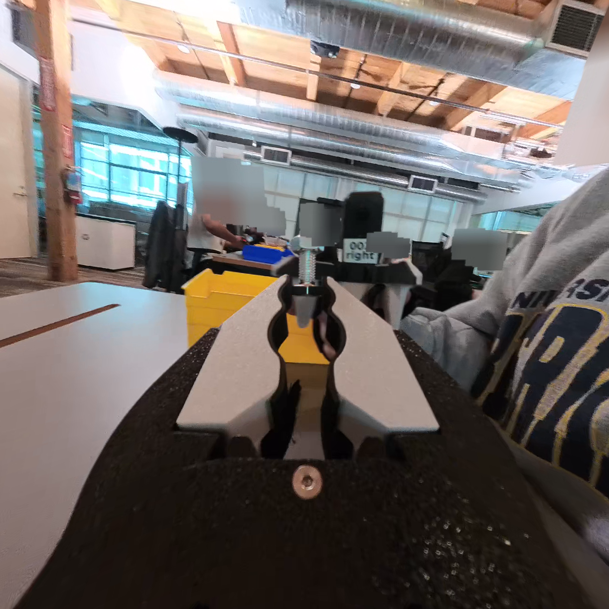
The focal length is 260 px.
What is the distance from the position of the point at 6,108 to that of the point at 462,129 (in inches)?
260.66

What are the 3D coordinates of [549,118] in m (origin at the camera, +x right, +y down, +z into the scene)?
(3.537, -2.693, 3.693)

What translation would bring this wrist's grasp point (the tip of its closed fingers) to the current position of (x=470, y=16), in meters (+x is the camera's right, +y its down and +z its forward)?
(1.292, -2.232, 1.840)

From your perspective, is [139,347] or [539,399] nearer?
[539,399]

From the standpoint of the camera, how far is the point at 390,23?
203.4cm

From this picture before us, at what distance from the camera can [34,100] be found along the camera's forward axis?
3.609 meters

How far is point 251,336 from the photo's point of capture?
9.1cm

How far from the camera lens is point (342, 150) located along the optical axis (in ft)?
16.195

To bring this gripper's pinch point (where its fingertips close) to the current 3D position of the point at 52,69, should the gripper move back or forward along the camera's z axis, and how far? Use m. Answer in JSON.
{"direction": "forward", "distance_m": 2.294}

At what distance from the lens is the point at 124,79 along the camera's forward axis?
3.628 m

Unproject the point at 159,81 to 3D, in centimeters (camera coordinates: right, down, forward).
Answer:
(-216.8, -334.6, 382.6)

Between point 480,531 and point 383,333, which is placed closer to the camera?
point 480,531

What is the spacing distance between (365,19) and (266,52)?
7.726 ft

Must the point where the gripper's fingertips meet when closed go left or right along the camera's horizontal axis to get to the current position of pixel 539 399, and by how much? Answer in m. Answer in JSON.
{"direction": "right", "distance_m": 0.227}

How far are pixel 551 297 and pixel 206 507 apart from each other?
0.394 meters

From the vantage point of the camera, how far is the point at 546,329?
0.268 metres

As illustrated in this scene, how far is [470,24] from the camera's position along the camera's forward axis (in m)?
2.002

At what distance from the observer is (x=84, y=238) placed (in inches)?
145.87

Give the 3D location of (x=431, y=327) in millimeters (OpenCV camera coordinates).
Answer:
(188, 35, 379)

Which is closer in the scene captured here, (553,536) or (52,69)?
(553,536)

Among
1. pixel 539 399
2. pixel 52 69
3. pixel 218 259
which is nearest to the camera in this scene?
pixel 539 399

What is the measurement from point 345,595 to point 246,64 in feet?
18.300

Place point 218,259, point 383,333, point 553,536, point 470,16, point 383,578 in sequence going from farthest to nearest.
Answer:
point 470,16 → point 218,259 → point 553,536 → point 383,333 → point 383,578

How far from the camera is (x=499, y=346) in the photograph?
0.335 meters

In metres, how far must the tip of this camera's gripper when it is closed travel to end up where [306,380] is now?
0.237

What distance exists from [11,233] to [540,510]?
217.03 inches

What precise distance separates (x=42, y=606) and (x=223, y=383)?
0.045 m
